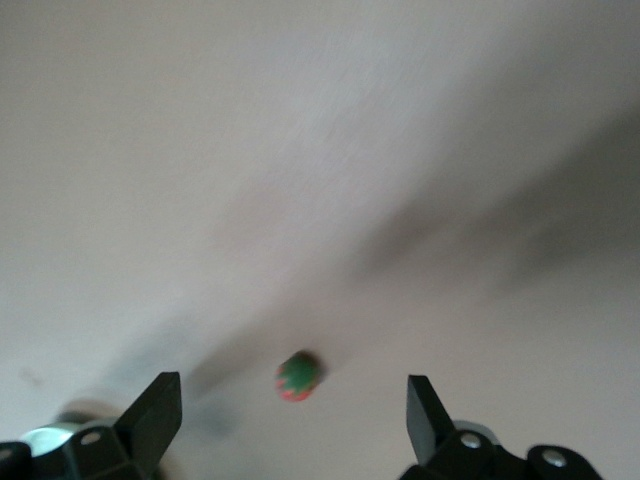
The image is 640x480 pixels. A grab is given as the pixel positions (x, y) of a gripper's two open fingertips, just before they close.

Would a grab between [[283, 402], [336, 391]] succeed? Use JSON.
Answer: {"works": false, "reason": "slips"}

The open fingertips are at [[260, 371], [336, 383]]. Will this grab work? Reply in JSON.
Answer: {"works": true}

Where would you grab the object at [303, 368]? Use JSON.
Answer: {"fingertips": [[265, 369], [329, 384]]}

